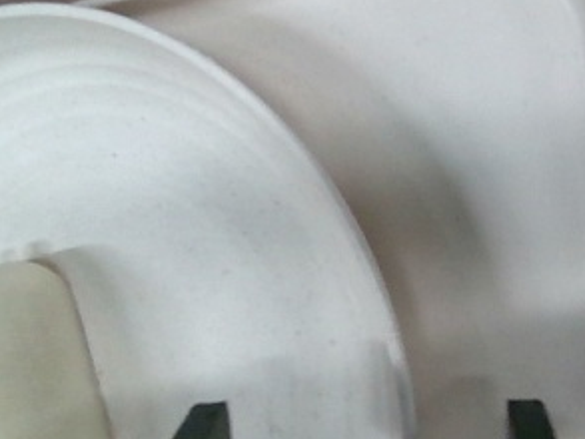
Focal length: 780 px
Taking depth into account, what's the distance between the point at column 502, row 158 and the point at column 128, row 124, in millimeters? Leave out the unit.
99
Camera distance of the point at column 502, row 158, in millimeters? Leave out the unit.
170
Kindly provide the distance between the point at column 10, row 380 and the point at column 264, row 208. I need it in millimeters. Leave out the unit.
74
I want to know how far the point at column 10, row 380 is from the camera. I need it in millimeters. Leave out the unit.
204
The point at column 356, row 126 is how far from the camera, in millimeters? Leave out the unit.
185
